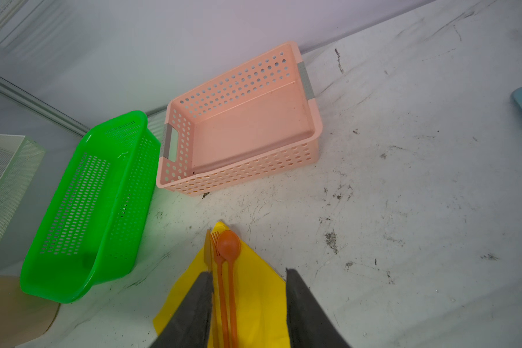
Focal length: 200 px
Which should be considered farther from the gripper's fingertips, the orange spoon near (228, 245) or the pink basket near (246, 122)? the pink basket
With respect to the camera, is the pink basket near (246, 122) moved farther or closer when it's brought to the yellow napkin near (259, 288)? closer
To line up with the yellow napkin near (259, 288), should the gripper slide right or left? right
